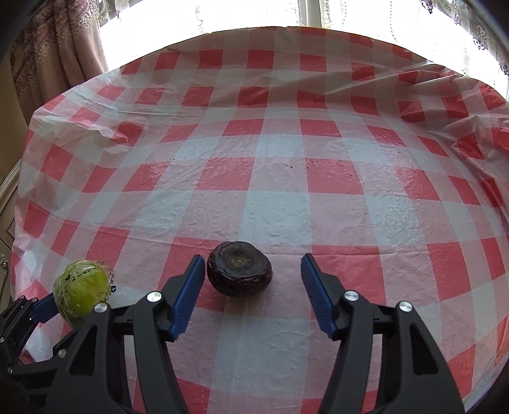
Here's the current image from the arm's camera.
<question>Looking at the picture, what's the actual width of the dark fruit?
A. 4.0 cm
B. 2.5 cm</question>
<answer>A</answer>
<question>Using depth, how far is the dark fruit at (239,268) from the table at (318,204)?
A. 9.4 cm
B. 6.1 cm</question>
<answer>A</answer>
